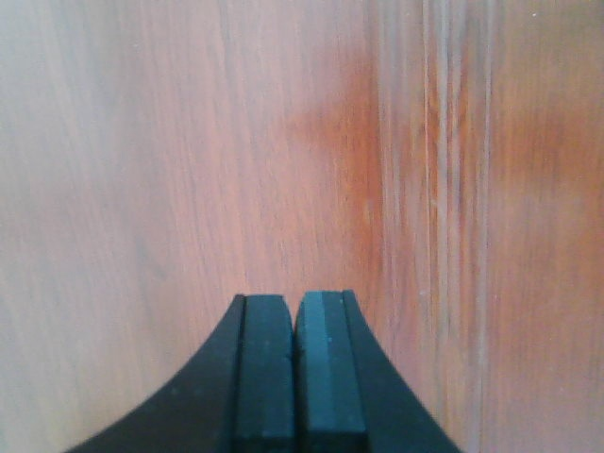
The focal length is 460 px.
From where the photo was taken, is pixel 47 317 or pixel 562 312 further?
pixel 47 317

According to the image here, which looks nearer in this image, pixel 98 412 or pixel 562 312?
pixel 562 312

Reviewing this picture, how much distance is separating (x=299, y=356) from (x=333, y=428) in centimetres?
2.0

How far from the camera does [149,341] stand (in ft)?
1.085

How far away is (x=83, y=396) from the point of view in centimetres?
35.9

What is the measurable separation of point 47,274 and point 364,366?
0.302 meters

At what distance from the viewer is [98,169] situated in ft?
0.937

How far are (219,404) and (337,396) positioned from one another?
0.058 ft

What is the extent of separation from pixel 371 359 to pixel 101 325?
29.6 centimetres

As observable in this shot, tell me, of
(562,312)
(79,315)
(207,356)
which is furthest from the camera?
(79,315)

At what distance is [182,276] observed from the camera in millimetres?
306

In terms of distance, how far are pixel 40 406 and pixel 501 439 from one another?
33.8 centimetres

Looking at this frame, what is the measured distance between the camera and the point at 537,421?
28.9 cm

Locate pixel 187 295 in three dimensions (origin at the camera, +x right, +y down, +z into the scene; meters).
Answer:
(-0.069, 0.060, 0.311)

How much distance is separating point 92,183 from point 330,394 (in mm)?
258

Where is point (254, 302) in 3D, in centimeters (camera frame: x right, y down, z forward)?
(-0.8, 2.1, 10.0)

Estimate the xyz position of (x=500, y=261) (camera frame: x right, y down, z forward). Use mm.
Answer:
(115, 31, 260)

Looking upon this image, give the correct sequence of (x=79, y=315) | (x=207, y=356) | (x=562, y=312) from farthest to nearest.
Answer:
(x=79, y=315) > (x=562, y=312) > (x=207, y=356)

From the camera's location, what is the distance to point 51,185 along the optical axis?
294 millimetres

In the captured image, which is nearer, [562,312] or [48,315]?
[562,312]

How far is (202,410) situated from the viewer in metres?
0.066

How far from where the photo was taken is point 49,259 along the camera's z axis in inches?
12.52

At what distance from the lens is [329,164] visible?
0.259 metres
